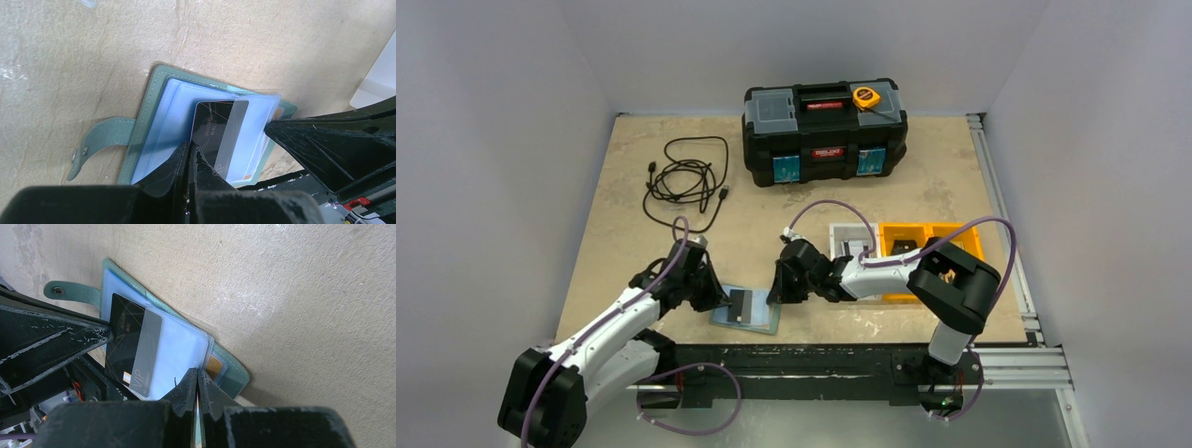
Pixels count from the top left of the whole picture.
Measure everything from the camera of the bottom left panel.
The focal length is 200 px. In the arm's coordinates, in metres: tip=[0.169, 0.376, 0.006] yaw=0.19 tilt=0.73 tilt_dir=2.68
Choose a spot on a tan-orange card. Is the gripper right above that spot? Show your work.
Tan-orange card: pixel (214, 363)
Spot straight below the gripper: (205, 369)
Error right in the image ≈ 0.011 m
Error up in the image ≈ 0.012 m
Image right, in the arm's axes = (cos(yaw), sin(yaw)) = (cos(0.19), sin(0.19)) = (0.982, 0.189)
Image up, in the arm's axes = (-sin(yaw), cos(yaw)) = (-0.189, 0.982)
Move = error right * image right + error up * image up = 0.011 * (0.982, 0.189) + 0.012 * (-0.189, 0.982) = (0.009, 0.014) m
New position = tip + move = (0.169, 0.376) + (0.009, 0.014) = (0.178, 0.390) m
Length of the move = sqrt(0.009^2 + 0.014^2) = 0.017 m
Lined up (within 0.02 m)? 0.017 < 0.02, so yes
